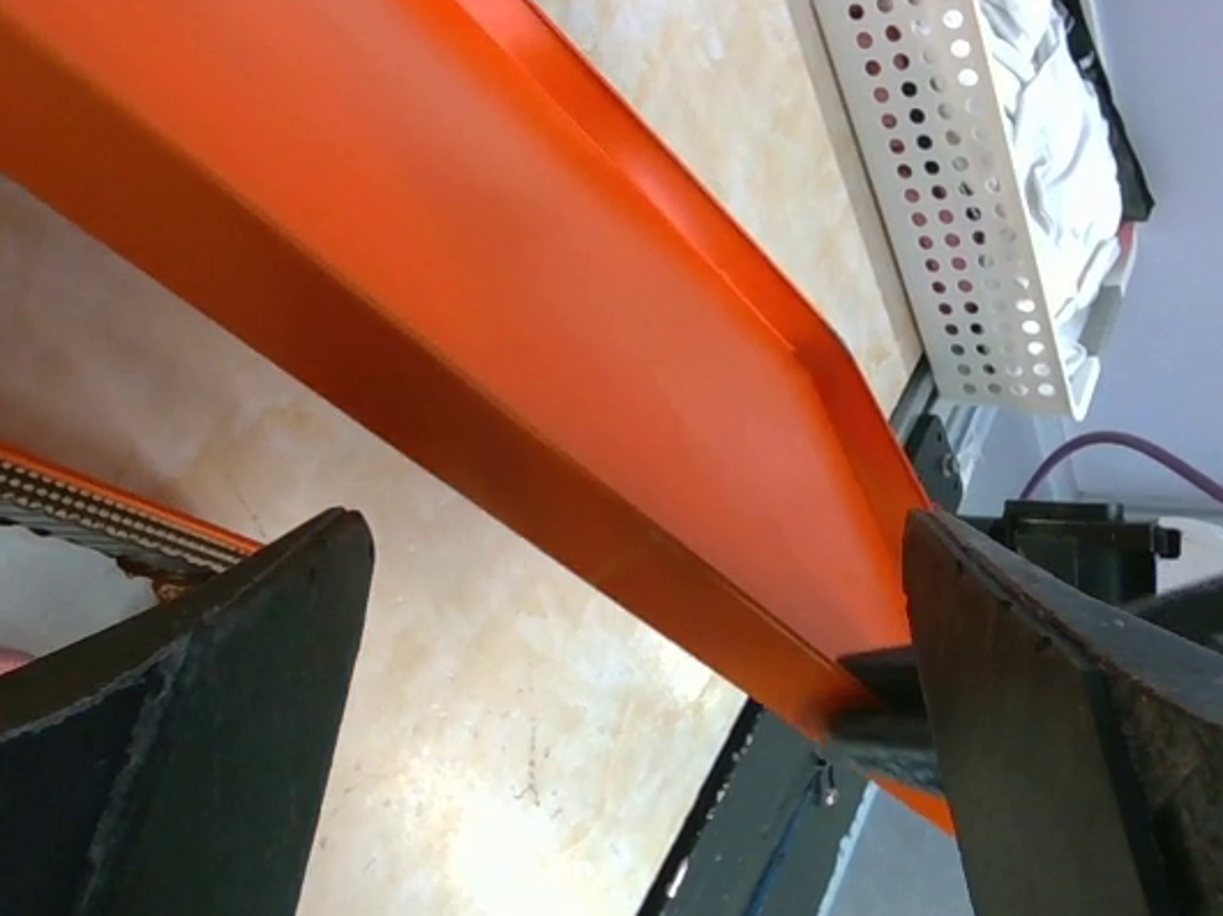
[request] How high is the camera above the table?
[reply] roughly 245 millimeters
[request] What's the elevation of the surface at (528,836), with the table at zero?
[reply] roughly 0 millimeters
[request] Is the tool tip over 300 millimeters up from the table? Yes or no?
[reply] no
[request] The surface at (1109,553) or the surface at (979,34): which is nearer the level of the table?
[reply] the surface at (979,34)
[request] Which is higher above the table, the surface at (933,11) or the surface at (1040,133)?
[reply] the surface at (1040,133)
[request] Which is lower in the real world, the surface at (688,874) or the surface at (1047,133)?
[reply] the surface at (688,874)
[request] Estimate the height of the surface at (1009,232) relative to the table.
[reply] roughly 71 millimeters
